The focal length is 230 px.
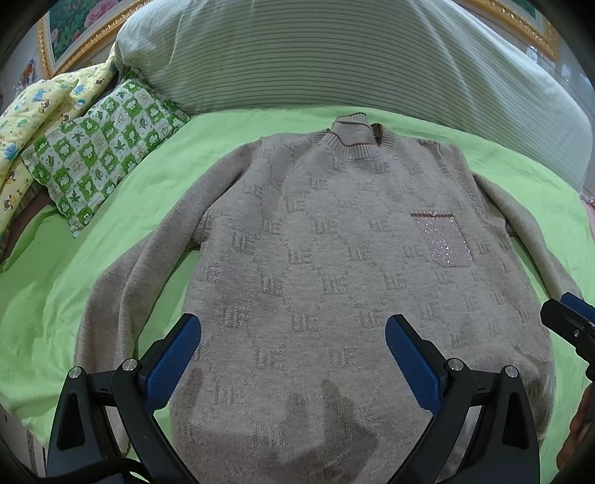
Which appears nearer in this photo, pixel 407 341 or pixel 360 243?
pixel 407 341

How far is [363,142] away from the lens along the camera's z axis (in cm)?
34.9

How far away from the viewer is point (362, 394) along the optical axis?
0.152 metres

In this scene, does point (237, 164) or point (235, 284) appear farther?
point (237, 164)

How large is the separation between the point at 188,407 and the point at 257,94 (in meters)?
0.587

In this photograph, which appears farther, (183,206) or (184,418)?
(183,206)

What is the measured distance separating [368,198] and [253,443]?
293 mm

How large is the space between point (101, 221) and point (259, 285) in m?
0.322

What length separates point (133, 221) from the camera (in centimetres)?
28.8

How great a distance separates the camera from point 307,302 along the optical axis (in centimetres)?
20.8

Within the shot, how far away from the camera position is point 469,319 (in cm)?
18.0

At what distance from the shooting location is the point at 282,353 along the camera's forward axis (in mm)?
179

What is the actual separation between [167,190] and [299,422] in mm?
359

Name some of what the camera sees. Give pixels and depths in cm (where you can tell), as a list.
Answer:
- small beige knit sweater (334,268): 23.0 cm
- large striped pillow (334,56): 32.5 cm
- yellow printed quilt (33,111)
- green checked cushion (100,149)
- green sheet (56,298)
- sparkly chest pocket (442,242): 23.7 cm

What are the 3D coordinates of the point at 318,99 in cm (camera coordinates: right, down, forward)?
(5.3, -32.0, 42.5)

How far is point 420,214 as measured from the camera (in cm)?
25.9

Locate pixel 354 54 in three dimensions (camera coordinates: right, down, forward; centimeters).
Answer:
(11.4, -36.0, 30.8)

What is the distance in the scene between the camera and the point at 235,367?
0.544 feet
